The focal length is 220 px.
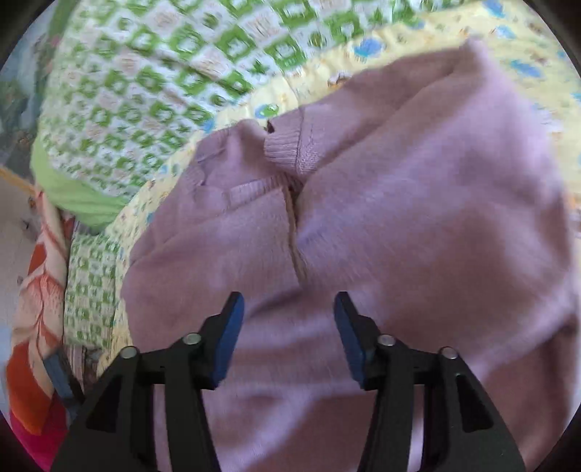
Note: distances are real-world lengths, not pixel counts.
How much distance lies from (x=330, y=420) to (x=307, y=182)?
0.162 m

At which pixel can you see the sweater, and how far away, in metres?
[417,217], 0.105 metres

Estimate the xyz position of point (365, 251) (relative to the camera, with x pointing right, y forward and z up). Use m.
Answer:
(0.044, 0.123, -0.007)

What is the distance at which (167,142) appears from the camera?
12.68 inches

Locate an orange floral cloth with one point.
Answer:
(32, 326)

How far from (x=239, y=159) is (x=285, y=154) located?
0.064 m

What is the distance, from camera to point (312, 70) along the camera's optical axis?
0.644 ft

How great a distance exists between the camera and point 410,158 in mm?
96

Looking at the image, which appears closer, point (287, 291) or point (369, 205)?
point (369, 205)

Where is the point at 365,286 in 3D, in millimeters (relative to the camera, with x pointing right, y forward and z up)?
(44, 120, -26)

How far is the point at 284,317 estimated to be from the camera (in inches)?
5.81

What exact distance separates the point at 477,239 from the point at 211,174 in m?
0.233

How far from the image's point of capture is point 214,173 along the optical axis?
217 mm

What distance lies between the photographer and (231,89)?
0.241 metres

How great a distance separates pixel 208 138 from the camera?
0.226m

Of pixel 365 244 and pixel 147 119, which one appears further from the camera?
pixel 147 119

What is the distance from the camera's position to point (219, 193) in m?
0.211

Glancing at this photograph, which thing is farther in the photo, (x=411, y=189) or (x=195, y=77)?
(x=195, y=77)

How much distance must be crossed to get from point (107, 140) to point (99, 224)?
38.3 cm
